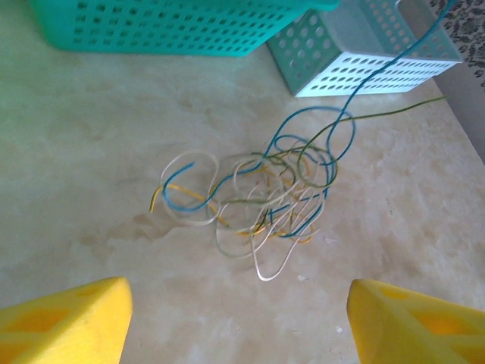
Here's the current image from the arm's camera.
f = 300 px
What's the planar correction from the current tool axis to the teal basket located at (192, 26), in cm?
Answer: 3.9 cm left, 8.1 cm up
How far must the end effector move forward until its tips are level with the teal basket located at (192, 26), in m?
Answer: 0.207 m
